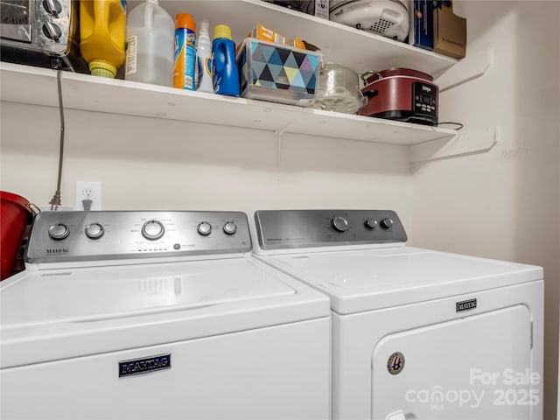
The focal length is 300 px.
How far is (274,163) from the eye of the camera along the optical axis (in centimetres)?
145

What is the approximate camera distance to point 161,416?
1.59ft

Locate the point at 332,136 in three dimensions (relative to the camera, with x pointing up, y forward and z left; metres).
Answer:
(0.38, 1.54, -0.27)

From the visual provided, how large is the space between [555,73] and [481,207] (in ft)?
1.86

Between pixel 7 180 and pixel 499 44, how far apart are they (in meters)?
2.02

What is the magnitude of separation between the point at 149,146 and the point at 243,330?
97cm

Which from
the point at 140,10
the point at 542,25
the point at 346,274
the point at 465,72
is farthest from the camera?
the point at 465,72

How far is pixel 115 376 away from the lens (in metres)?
0.46

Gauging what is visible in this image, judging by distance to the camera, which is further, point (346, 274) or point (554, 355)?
point (554, 355)

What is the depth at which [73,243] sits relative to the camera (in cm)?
83

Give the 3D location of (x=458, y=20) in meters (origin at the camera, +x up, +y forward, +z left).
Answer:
(0.90, 1.44, -0.85)

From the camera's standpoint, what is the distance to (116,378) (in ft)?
1.52

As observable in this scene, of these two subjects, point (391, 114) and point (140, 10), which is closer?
point (140, 10)

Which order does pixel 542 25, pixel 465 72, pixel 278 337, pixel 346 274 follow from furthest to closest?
pixel 465 72, pixel 542 25, pixel 346 274, pixel 278 337

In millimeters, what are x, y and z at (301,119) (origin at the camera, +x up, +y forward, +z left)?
(372, 1235, -88)

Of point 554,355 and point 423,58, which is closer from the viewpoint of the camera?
point 554,355

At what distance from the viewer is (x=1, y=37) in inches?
29.8

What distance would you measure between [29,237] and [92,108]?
1.81 feet

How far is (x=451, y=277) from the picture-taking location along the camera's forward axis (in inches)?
29.2

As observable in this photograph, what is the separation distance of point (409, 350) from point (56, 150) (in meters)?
1.31

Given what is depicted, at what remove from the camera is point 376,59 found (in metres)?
1.46

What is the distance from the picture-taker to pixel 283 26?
1.20m

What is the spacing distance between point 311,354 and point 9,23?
41.8 inches
